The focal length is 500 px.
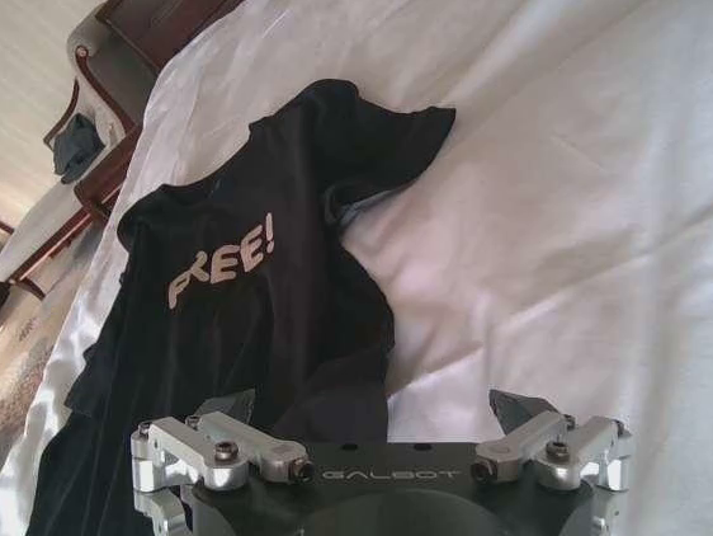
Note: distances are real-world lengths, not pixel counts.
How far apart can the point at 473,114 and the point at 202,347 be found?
33.5 centimetres

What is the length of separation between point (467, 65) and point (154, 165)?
73.3 centimetres

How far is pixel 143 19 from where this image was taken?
2.782 metres

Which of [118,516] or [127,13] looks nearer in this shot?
[118,516]

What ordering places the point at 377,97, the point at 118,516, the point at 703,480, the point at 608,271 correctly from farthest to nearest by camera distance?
1. the point at 377,97
2. the point at 118,516
3. the point at 608,271
4. the point at 703,480

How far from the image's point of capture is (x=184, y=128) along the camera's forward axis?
38.40 inches

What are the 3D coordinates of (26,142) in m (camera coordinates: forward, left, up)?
(3.649, 2.452, 0.928)

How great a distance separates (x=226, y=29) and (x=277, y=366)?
119.7 centimetres

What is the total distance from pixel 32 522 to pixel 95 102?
2885 mm

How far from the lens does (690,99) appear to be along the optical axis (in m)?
0.296

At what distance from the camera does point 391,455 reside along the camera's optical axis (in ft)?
0.434

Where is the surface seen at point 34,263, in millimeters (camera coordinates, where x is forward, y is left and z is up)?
(3507, 2310, 32)

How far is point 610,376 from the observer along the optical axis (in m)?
0.241

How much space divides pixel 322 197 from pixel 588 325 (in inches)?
11.07

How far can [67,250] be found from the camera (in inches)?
160.36

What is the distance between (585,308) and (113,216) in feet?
3.342

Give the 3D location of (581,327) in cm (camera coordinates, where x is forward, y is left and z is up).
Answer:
(26.2, -11.9, -3.1)

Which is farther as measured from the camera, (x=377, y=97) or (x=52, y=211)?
(x=52, y=211)

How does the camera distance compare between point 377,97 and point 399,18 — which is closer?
point 377,97

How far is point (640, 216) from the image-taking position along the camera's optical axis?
0.277m

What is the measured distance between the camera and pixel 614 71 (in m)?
0.346

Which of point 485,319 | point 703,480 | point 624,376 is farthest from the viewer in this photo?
point 485,319

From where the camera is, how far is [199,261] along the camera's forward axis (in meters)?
0.590
